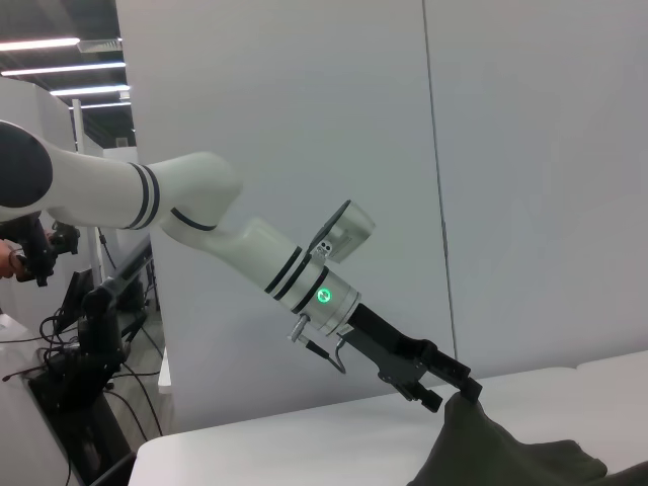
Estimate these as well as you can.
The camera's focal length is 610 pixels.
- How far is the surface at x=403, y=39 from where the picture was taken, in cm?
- About 83.1cm
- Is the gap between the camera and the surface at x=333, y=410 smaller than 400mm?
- No
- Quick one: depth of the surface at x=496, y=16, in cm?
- About 84.6cm
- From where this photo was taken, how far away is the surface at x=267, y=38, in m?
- About 0.805m
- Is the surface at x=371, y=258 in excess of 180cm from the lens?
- No
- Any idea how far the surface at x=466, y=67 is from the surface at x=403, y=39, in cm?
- About 9.6cm
